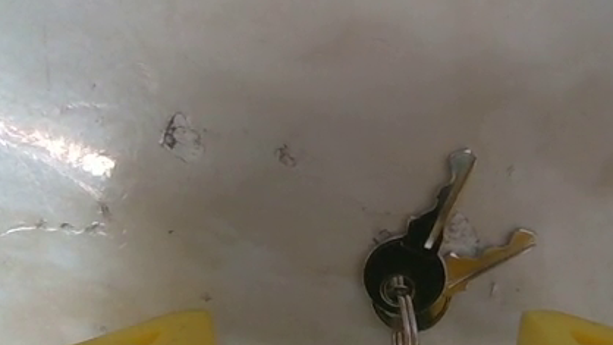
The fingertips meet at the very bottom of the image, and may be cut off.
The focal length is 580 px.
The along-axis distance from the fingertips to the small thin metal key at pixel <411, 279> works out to 0.8 centimeters.
